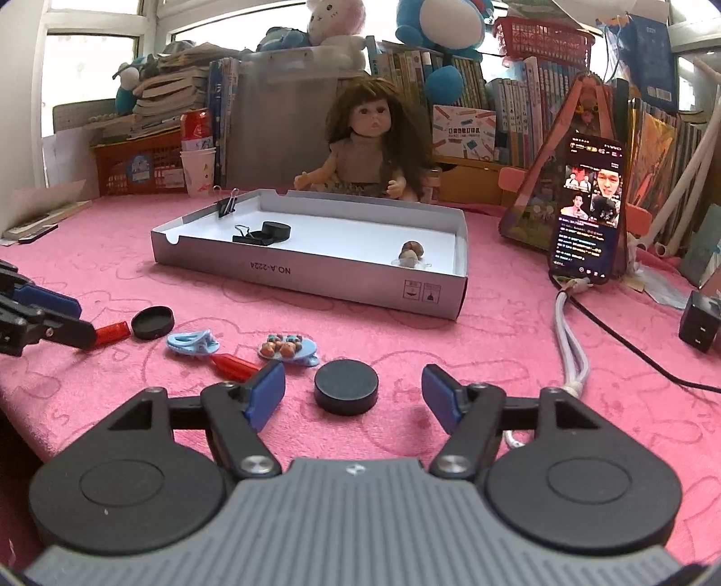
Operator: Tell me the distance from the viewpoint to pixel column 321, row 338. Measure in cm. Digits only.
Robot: 21.8
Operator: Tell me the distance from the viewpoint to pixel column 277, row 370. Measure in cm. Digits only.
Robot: 12.5
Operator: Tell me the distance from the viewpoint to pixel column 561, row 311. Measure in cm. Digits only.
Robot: 23.7
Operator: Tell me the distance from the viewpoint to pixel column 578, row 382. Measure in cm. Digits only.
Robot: 16.0
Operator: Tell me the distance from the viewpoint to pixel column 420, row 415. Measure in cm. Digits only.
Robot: 16.1
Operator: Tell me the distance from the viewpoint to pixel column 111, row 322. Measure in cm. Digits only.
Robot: 21.0
